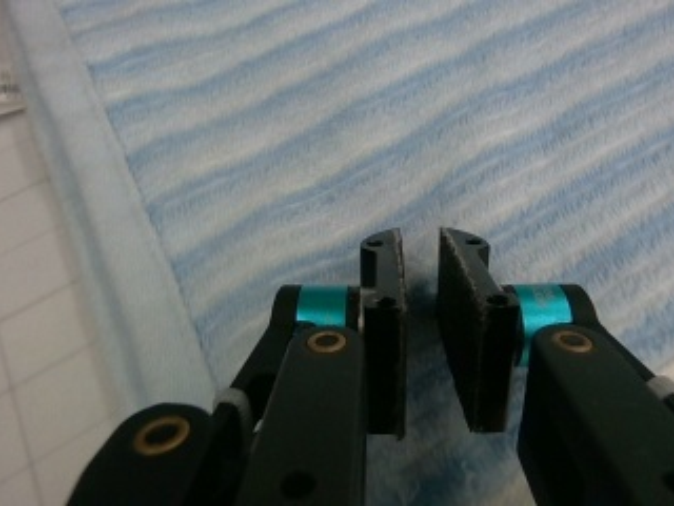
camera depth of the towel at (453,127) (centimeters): 14
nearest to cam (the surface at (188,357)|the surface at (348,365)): surface at (348,365)
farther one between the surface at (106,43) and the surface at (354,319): surface at (106,43)
